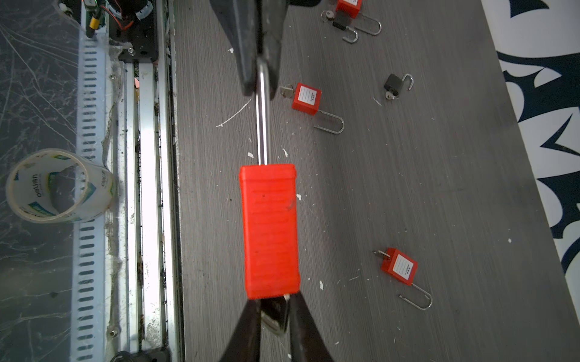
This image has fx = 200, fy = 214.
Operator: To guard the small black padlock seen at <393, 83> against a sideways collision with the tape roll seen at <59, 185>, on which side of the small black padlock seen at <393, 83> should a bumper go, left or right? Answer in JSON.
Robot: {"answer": "left"}
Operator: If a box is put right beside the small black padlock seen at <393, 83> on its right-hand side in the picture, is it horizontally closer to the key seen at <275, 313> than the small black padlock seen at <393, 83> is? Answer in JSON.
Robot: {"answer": "no"}
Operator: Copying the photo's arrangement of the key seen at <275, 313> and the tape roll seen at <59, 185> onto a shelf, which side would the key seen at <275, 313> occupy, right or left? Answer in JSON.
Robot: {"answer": "right"}
